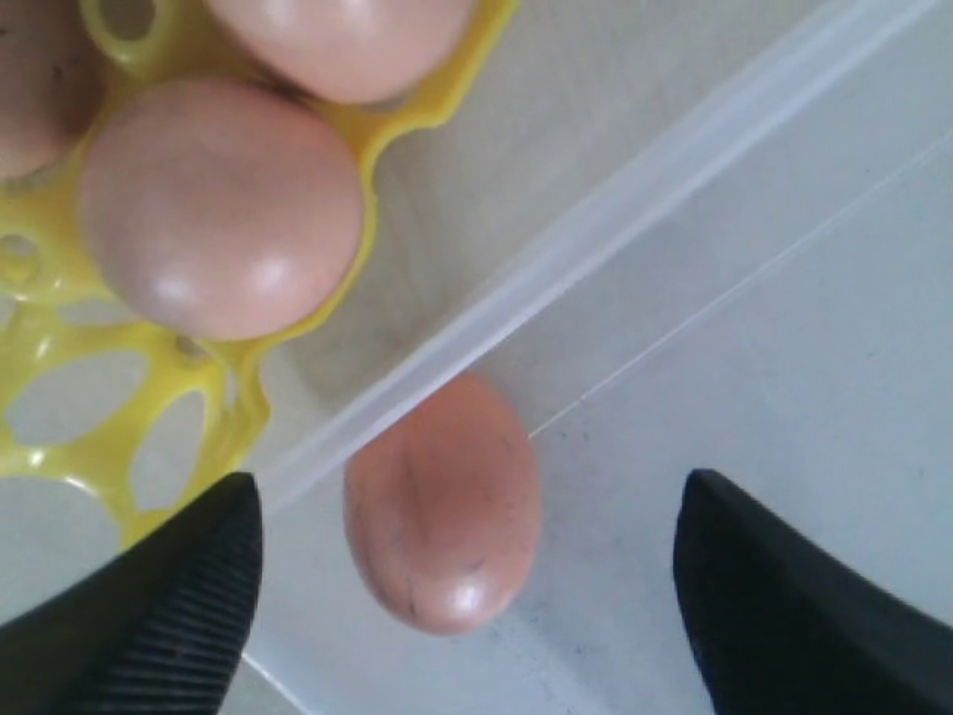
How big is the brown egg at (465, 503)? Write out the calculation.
Actual size ≈ 4.2 cm
Endpoints: (365, 581), (533, 452)
Apparent size = √((533 − 365)² + (581 − 452)²) = 212 px
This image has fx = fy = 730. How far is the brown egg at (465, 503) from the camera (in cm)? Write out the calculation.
Depth = focal length × actual size / apparent size = 730 × 4.2 / 212 = 14.5 cm
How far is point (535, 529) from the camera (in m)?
0.152
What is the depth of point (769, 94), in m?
0.158
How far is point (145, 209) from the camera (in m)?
0.107
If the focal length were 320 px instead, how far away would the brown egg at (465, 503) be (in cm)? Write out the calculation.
Depth = focal length × actual size / apparent size = 320 × 4.2 / 212 = 6.3 cm
